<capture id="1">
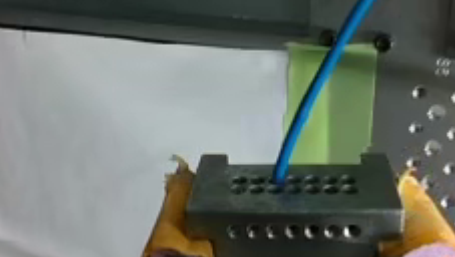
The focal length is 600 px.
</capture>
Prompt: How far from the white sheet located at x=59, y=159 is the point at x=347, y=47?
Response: 9.1 inches.

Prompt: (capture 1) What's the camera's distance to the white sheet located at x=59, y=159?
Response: 17.4 inches.

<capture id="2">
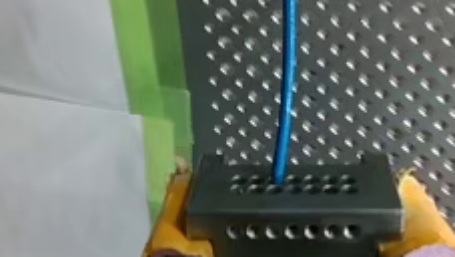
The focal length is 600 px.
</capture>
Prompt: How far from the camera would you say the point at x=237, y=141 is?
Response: 18.0 inches.

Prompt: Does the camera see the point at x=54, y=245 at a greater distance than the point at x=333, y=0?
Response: Yes.

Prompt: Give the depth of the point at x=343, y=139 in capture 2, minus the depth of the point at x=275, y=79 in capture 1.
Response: 3.1 inches.

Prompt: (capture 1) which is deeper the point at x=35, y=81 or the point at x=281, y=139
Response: The point at x=35, y=81.

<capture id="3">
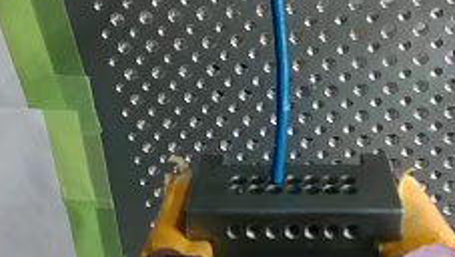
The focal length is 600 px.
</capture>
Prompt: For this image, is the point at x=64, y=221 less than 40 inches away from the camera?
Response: Yes.

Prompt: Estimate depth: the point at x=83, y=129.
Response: 18.2 inches.

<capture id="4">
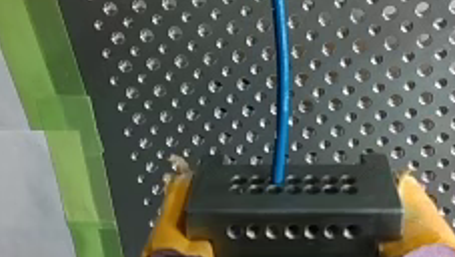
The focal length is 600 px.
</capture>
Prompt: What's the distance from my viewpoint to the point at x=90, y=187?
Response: 18.6 inches.

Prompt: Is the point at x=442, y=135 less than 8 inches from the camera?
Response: No.

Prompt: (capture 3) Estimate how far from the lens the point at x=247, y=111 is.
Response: 16.8 inches.

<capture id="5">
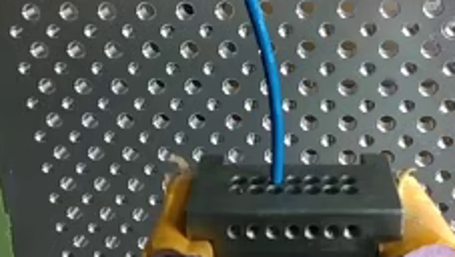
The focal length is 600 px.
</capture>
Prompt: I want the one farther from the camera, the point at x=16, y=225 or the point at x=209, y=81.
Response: The point at x=16, y=225.

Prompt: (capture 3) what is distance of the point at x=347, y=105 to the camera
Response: 16.3 inches.

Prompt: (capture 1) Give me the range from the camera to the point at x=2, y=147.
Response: 18.2 inches.

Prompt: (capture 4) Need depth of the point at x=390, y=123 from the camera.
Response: 15.8 inches.

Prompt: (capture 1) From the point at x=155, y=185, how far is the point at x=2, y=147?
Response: 5.2 inches.

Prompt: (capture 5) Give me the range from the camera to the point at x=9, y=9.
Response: 12.5 inches.

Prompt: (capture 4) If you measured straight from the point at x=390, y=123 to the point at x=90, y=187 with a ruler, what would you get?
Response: 9.1 inches.

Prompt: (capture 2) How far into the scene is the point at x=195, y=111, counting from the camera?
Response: 17.8 inches.

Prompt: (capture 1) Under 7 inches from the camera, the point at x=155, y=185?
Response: No.

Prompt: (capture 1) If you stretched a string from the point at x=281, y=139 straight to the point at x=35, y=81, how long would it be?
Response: 7.2 inches.

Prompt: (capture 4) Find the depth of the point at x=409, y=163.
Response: 16.3 inches.

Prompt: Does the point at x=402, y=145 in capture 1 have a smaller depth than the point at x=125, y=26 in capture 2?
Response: Yes.

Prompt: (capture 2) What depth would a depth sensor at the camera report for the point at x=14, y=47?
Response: 19.1 inches.

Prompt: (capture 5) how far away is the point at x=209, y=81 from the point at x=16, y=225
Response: 6.2 inches.

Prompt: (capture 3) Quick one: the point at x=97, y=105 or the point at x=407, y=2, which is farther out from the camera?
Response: The point at x=97, y=105.

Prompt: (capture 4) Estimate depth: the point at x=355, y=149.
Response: 16.4 inches.

